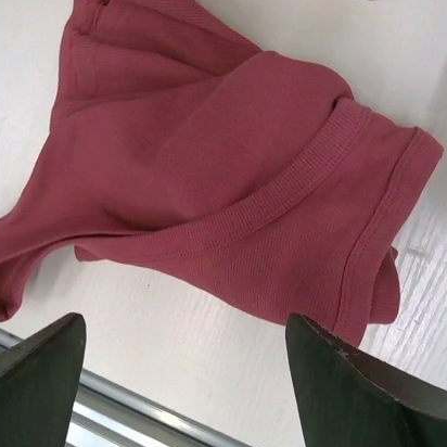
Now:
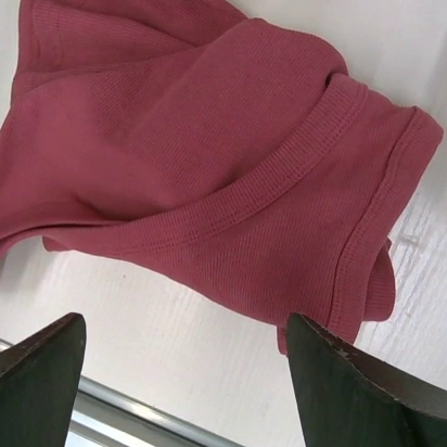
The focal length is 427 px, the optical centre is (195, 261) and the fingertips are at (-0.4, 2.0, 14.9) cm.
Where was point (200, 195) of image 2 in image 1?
[219, 207]
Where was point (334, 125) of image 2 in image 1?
[340, 143]
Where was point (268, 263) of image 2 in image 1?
[281, 268]
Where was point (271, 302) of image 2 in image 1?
[283, 305]
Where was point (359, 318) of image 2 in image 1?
[365, 321]
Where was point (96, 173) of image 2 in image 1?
[125, 188]
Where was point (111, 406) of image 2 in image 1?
[137, 412]
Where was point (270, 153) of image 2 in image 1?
[282, 169]
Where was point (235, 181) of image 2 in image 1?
[251, 195]
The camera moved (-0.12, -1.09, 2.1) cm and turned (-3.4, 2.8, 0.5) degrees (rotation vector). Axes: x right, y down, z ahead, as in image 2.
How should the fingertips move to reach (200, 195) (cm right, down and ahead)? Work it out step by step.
Same point in image 1: (219, 207)
Lens distortion: small
Without the rotation = (219, 207) rotated by (3.4, -2.8, -0.5) degrees = (198, 181)
Shift in y = 181 - 195 = -14 px
Pixels from centre = 181 - 261 = -80 px
Depth = (focal length * move down - pixels from centre * move ahead) / shift = (427 * (-1.09) - (-80) * 2.1) / (-14) = (-465.43 - (-168)) / (-14) = -297.43 / (-14) = 21.2 cm
Right of the camera = (x - centre x) * depth / focal length = (200 - 195) * 21.2 / 427 = 0.2 cm
Down from the camera = (y - centre y) * depth / focal length = (195 - 261) * 21.2 / 427 = -3.3 cm
From the fingertips = (right, down, depth) - fingertips = (0.2, -3.3, 21.2) - (-0.4, 2.0, 14.9) = (0.6, -5.3, 6.3) cm
Between the fingers? no
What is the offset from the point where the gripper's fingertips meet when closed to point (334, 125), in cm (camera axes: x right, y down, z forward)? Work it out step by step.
Same point in image 1: (340, 143)
Lens distortion: small
Without the rotation = (340, 143) rotated by (3.4, -2.8, -0.5) degrees = (318, 116)
Shift in x = 318 - 334 = -16 px
Pixels from centre = 318 - 195 = 123 px
Depth = (focal length * move right - pixels from centre * move ahead) / shift = (427 * (-0.12) - 123 * 2.1) / (-16) = (-51.24 - 258.3) / (-16) = -309.54 / (-16) = 19.3 cm
Right of the camera = (x - centre x) * depth / focal length = (334 - 195) * 19.3 / 427 = 6.3 cm
Down from the camera = (y - centre y) * depth / focal length = (125 - 261) * 19.3 / 427 = -6.1 cm
From the fingertips = (right, down, depth) - fingertips = (6.3, -6.1, 19.3) - (-0.4, 2.0, 14.9) = (6.7, -8.1, 4.4) cm
Between the fingers? no
